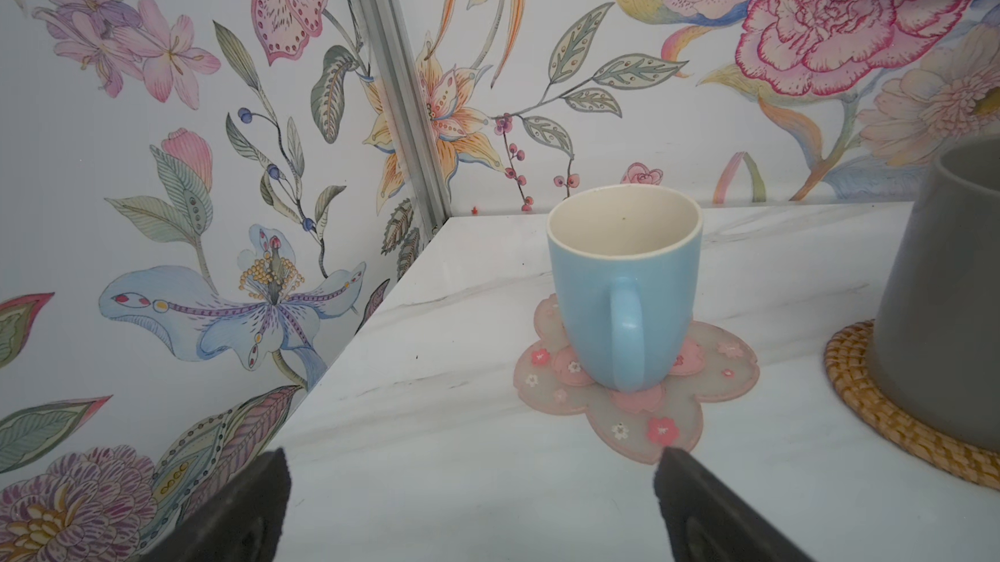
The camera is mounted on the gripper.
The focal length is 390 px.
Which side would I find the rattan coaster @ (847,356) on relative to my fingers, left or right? right
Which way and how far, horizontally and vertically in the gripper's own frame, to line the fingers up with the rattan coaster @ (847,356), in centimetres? right: 22.8 centimetres / down: 6.7 centimetres
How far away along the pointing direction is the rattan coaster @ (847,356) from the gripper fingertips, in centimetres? 11.8 centimetres
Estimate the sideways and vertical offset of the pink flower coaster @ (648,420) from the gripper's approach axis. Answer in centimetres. right: 10.7 centimetres / down: 9.7 centimetres
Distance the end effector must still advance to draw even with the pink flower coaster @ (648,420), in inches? 4.0 inches
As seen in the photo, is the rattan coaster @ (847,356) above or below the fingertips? above
